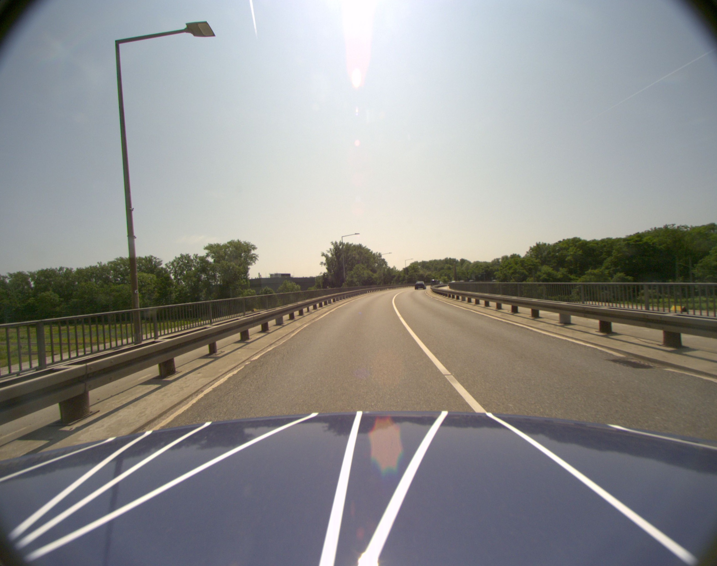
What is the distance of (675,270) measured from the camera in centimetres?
7889

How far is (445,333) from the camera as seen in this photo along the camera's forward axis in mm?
7962

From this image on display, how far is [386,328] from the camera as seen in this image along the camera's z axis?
922cm

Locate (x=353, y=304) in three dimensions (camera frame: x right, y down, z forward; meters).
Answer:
(-0.48, 1.44, 19.53)

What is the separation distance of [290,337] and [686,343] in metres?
8.66

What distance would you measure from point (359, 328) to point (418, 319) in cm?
301

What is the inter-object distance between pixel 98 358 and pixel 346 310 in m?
10.7

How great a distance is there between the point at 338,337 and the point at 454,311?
7.85m

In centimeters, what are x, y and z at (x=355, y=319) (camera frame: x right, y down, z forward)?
(-19, 153, 1134)

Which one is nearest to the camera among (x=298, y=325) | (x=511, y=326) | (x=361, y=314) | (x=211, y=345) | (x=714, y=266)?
(x=211, y=345)

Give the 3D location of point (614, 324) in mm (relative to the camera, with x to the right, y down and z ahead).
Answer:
(5651, 861, 5587)

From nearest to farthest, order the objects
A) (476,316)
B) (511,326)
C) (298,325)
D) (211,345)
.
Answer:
(211,345) → (511,326) → (298,325) → (476,316)

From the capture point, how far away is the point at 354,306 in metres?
18.1

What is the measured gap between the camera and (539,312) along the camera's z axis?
8.05m

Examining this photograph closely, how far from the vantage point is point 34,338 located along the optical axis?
181 inches

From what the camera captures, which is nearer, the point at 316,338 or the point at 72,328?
the point at 72,328

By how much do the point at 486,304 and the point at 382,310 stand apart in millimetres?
5506

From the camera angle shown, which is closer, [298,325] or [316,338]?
[316,338]

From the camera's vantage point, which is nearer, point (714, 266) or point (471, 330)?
point (471, 330)

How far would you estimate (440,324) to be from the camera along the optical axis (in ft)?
31.0

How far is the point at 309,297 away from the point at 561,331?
59.3ft

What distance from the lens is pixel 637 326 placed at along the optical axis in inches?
205

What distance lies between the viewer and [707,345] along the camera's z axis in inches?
160
